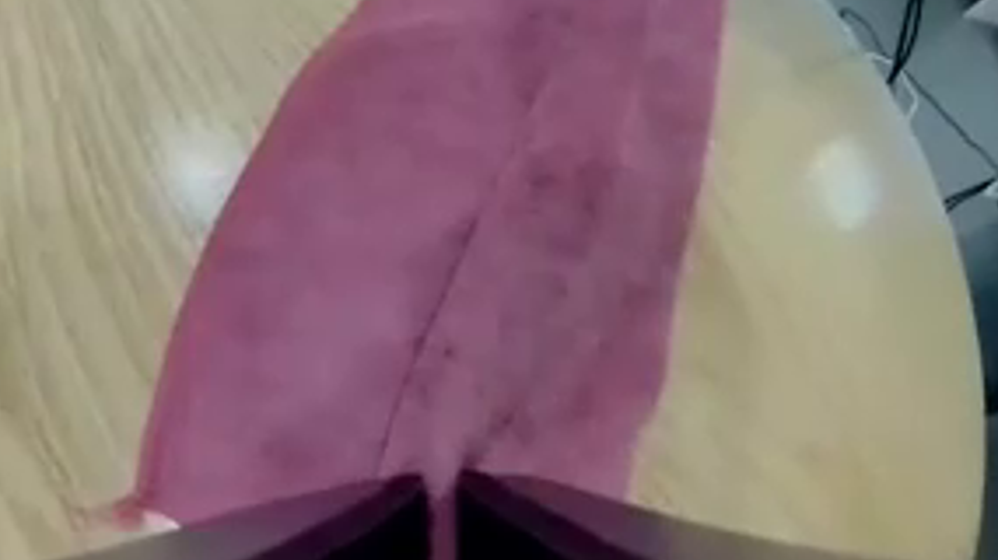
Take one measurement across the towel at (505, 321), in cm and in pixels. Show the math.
Real span ~ 13.0 cm
Opposite edges: (235, 191), (658, 395)
Span in the image = sqrt((658 - 235)**2 + (395 - 191)**2) = 470 px
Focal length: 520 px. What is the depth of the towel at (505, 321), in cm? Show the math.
Distance = focal length * real span / span in the image = 520 * 13.0 / 470 = 14.4 cm
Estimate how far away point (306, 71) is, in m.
0.15
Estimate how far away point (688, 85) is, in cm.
18.0
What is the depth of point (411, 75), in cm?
15.7
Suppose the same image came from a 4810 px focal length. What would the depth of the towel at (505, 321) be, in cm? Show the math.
Distance = focal length * real span / span in the image = 4810 * 13.0 / 470 = 133.0 cm
